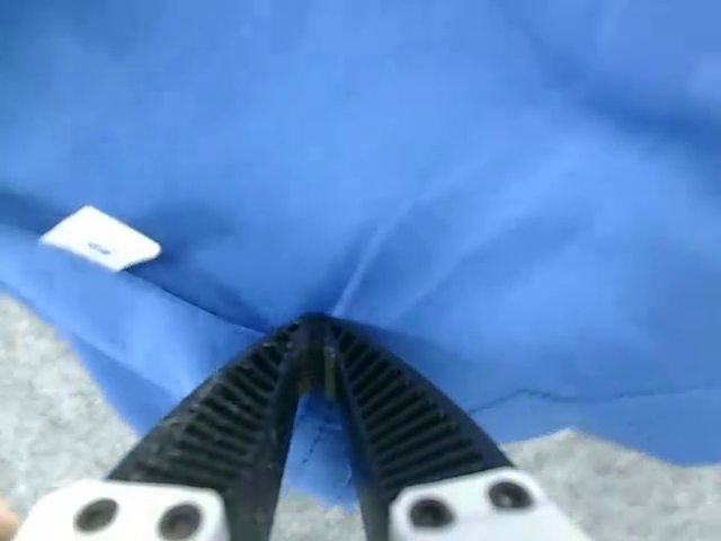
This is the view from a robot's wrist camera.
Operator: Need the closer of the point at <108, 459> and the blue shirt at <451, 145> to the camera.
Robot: blue shirt at <451, 145>
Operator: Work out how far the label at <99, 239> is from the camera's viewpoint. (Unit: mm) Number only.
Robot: 127
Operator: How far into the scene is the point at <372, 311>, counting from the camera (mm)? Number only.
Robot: 132
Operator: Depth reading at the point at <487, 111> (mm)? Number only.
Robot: 113
